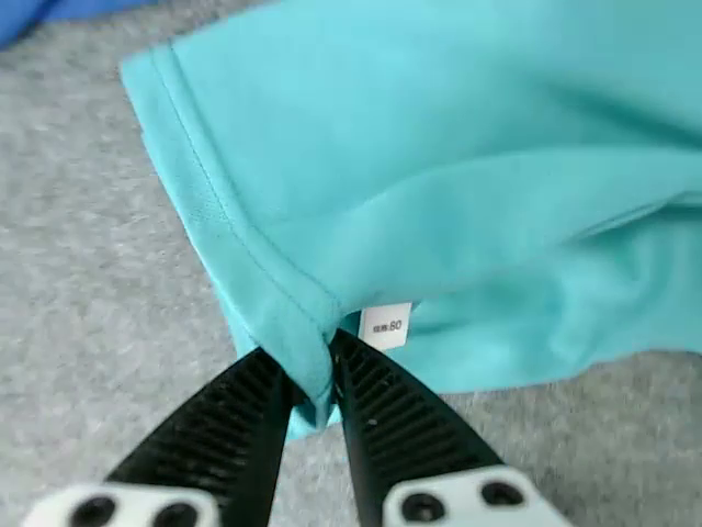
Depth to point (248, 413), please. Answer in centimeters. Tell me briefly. Point (248, 413) is at a depth of 9.6 cm.
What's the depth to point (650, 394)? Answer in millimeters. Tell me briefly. The camera sees point (650, 394) at a depth of 202 mm.
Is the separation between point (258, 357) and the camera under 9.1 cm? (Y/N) N
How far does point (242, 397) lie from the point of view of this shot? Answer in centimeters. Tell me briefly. From the viewpoint of this photo, point (242, 397) is 10.2 cm away.
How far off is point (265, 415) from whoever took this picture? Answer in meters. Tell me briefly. Looking through the camera, point (265, 415) is about 0.098 m away.
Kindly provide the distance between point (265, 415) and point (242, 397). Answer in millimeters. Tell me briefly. Point (265, 415) and point (242, 397) sit about 7 mm from each other.
